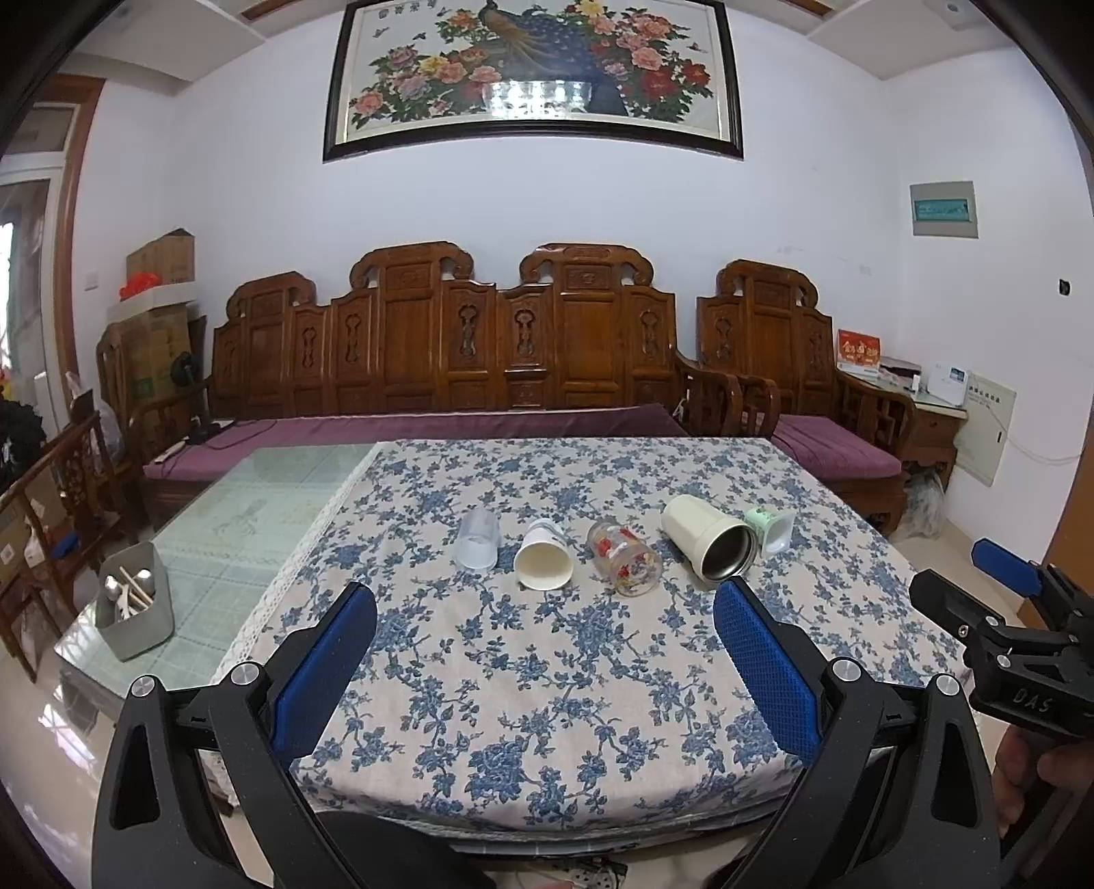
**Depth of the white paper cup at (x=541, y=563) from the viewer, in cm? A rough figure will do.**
About 50 cm

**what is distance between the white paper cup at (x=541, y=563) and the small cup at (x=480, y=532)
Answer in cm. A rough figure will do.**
About 11 cm

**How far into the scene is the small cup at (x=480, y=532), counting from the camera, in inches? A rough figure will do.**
About 22 in

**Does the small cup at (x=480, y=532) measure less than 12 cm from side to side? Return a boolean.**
True

